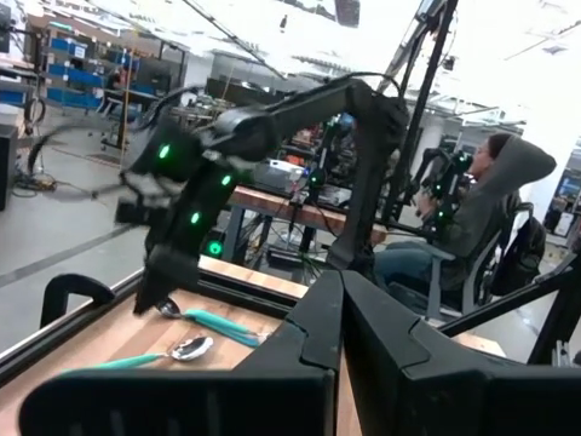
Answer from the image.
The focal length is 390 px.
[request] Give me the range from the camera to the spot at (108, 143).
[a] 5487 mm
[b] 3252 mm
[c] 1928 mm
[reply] a
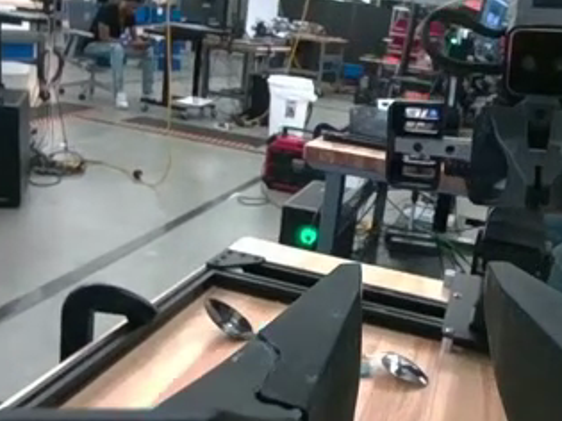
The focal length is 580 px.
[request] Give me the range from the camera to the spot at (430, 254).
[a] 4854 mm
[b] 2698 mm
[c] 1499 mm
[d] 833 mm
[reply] b
